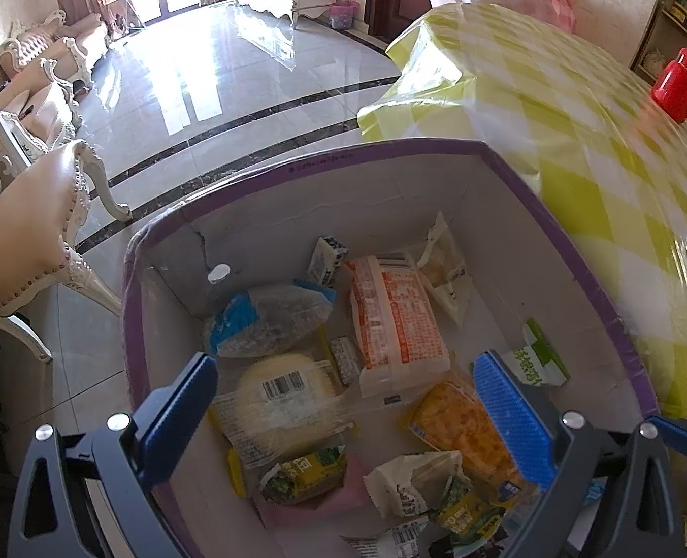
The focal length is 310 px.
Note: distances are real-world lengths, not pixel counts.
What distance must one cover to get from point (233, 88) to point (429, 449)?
6.858ft

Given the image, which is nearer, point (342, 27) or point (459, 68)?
point (459, 68)

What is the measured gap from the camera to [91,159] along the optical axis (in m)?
0.783

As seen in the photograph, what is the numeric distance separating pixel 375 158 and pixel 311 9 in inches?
121.06

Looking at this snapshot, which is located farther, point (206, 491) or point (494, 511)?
point (494, 511)

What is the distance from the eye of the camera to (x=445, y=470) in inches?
6.80

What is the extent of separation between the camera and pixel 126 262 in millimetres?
136

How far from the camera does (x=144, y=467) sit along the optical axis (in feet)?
0.172

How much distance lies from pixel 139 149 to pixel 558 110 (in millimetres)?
1820

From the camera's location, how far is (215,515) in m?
0.122

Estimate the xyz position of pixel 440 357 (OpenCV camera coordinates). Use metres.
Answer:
(0.056, 0.046, 0.172)

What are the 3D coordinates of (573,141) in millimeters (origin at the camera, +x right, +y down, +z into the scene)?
(199, -117, 196)

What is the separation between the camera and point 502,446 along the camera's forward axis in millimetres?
175

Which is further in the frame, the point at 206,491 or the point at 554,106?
the point at 554,106

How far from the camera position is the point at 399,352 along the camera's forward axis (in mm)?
173

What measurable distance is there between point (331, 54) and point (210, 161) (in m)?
1.396

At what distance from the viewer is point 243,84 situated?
164.8 cm

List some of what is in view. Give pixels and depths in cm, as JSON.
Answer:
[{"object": "orange-and-white pack", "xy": [396, 320], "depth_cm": 18.5}, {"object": "round pale bun", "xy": [282, 401], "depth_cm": 17.9}]
